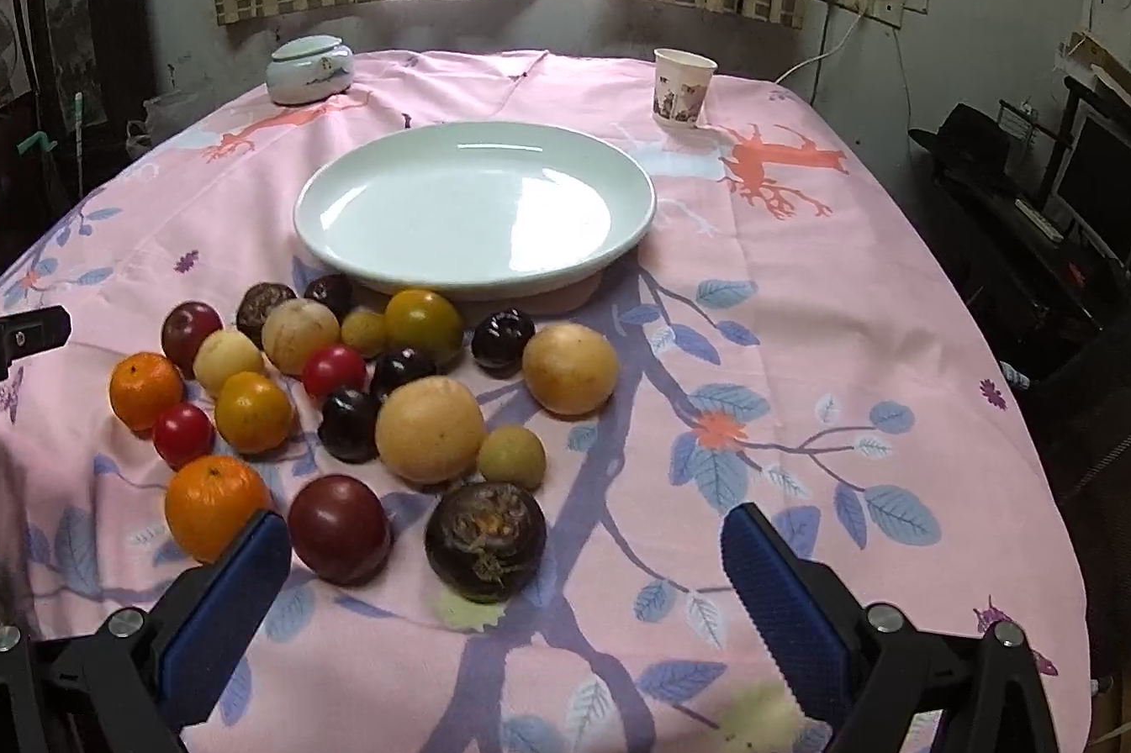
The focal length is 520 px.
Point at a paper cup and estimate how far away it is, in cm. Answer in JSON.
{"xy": [681, 74], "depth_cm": 47.1}
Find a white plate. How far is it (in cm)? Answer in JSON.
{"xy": [471, 210], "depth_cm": 37.0}
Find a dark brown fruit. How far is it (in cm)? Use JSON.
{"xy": [484, 533], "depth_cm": 17.6}
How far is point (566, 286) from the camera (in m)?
0.311
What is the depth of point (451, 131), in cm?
43.2
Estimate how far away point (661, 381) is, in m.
0.257
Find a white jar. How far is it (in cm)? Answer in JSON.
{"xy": [307, 70], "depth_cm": 60.0}
